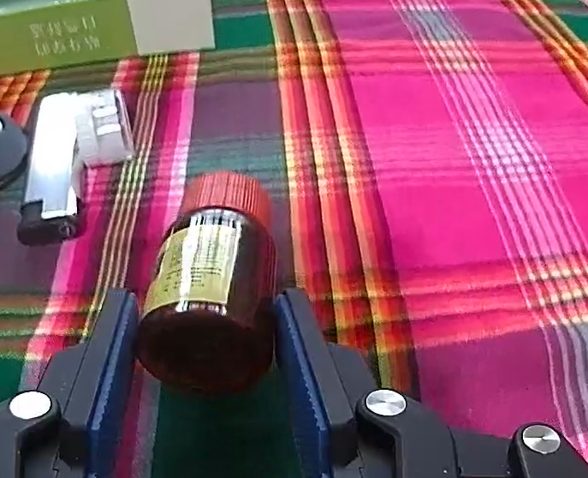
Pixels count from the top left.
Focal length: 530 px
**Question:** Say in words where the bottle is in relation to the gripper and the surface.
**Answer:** The bottle is on the plaid cloth, between the two gripper fingers.

**Question:** depth of the brown bottle seen at (207, 283)
Roughly is fine. Reply in plain English.
**Answer:** From where the picture was taken, the brown bottle seen at (207, 283) is about 11 cm away.

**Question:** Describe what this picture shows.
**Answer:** A gripper with two dark fingers is positioned around a small brown bottle lying on a colorful plaid cloth, with a few other objects on the left side.

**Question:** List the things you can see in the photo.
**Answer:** There is a small dark brown bottle with a red cap, a silver and black object with a clear plastic part, a green and white box, part of a dark round object, a plaid cloth and two gripper fingers.

**Question:** Roughly how much farther back than the point at (454, 256) is the point at (295, 152)? Roughly is fine. Reply in plain English.
**Answer:** Relative to the point at (454, 256), the point at (295, 152) is further back by 3 cm.

